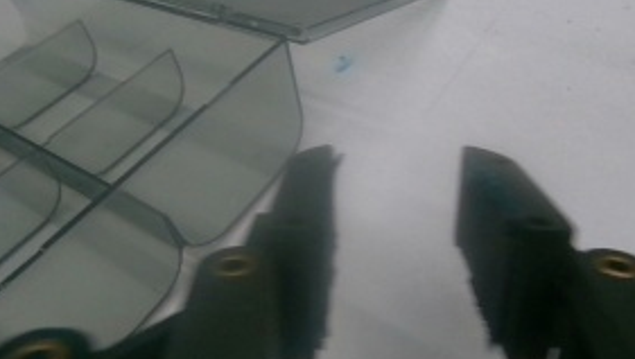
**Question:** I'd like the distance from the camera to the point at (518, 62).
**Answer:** 192 millimetres

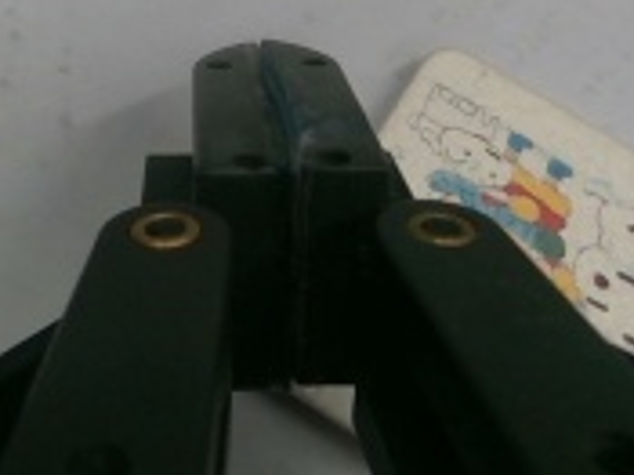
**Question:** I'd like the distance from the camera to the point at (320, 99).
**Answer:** 94 millimetres

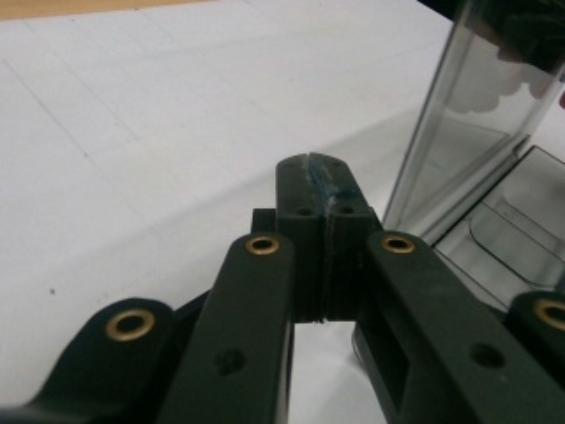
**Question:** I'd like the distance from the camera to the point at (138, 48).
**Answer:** 293 millimetres

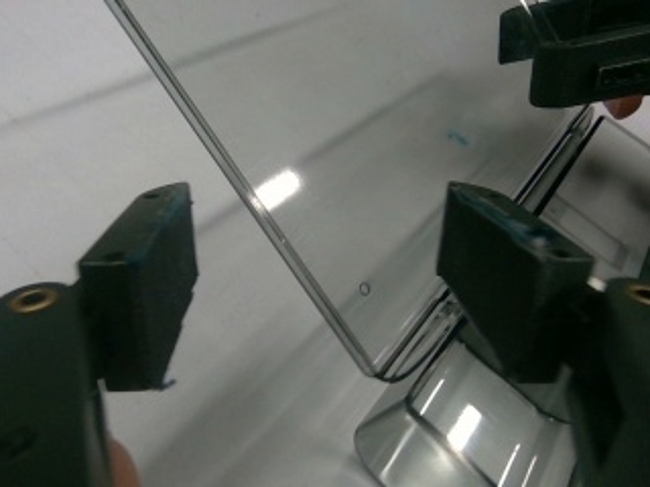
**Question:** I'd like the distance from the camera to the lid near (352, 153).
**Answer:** 208 millimetres

